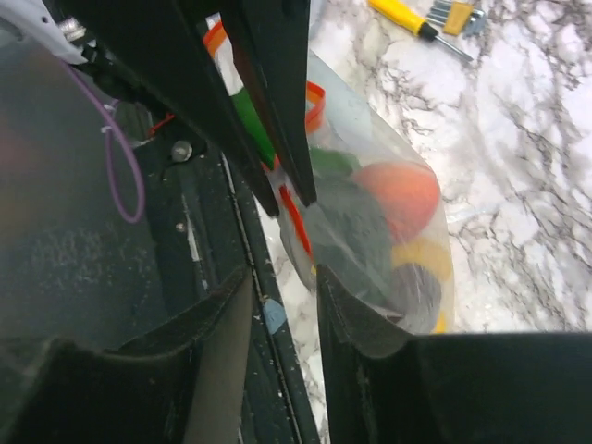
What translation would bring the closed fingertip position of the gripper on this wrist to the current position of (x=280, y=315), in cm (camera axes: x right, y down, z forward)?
(-1.4, 8.7, 27.3)

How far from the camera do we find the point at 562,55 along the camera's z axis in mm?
359

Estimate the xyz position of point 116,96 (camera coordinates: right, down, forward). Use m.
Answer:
(-0.211, -0.147, 0.416)

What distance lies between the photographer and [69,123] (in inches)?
21.90

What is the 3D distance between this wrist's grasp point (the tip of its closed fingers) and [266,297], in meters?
0.290

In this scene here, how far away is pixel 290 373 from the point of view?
1.335ft

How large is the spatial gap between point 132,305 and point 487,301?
0.425 meters

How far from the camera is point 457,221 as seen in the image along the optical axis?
1.217 ft

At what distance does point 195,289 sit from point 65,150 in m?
0.318

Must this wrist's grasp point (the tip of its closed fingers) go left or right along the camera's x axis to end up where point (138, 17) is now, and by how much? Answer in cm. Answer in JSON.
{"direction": "left", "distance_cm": 2.6}

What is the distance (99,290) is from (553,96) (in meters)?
0.592

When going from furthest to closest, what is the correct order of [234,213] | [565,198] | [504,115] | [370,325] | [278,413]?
1. [234,213]
2. [278,413]
3. [504,115]
4. [565,198]
5. [370,325]

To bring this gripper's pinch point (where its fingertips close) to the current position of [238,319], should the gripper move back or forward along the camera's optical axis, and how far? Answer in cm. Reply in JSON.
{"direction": "back", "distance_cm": 4.7}

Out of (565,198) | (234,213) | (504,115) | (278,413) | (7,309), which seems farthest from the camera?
(7,309)

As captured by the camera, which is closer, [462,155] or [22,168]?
[462,155]

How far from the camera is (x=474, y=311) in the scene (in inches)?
13.98

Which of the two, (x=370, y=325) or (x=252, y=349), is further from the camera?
(x=252, y=349)

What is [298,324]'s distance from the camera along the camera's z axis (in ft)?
1.343

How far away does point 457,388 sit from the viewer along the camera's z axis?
31mm

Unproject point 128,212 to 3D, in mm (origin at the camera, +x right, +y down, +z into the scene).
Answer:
(-235, -16, 499)

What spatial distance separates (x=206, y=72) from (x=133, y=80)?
368 millimetres

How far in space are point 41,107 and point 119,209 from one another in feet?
0.822

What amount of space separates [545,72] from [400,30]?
0.158 meters

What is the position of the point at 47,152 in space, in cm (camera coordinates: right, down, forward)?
(-39.5, -11.3, 56.5)

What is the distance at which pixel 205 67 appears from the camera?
3.44 inches

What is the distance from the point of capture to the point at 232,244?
44.8cm
